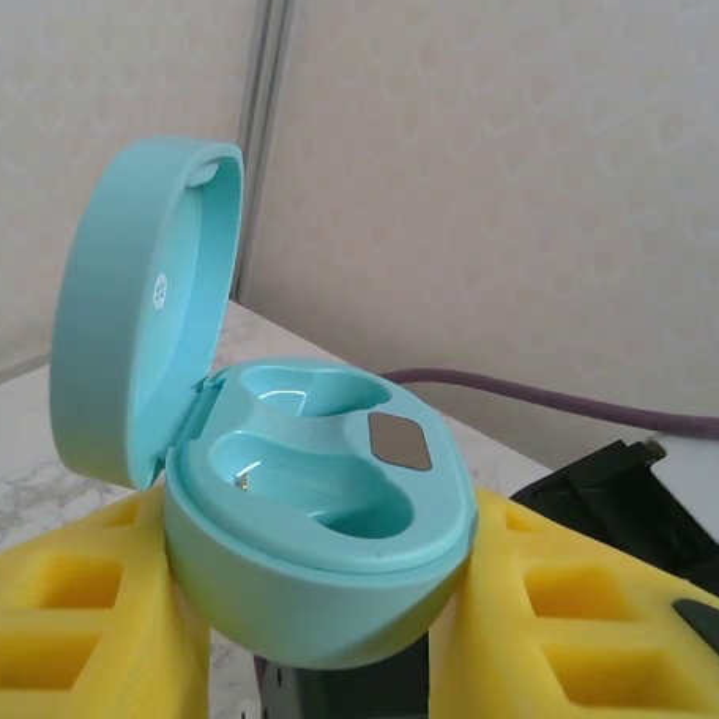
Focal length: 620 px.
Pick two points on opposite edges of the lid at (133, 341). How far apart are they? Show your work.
True size ≈ 4.2 cm
Edges: (104, 480), (177, 140)
Apparent size = √((177 - 104)² + (480 - 140)²) = 348 px
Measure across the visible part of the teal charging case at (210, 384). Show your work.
True size ≈ 5.9 cm
Edges: (84, 218), (406, 644)
Apparent size = √((406 - 84)² + (644 - 218)²) = 534 px
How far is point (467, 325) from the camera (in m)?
0.782
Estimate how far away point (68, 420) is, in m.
0.068
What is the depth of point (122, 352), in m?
0.065
